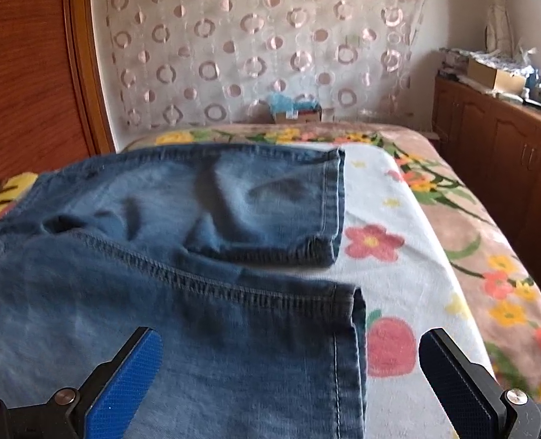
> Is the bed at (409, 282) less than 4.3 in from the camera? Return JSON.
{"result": false}
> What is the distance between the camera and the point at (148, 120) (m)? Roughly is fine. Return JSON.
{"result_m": 2.19}
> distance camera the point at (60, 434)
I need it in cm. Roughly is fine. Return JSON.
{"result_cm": 5}
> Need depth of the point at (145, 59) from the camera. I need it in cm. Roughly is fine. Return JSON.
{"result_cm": 194}
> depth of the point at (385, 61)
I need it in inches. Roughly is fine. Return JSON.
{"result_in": 71}
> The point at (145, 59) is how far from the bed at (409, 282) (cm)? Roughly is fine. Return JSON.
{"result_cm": 234}
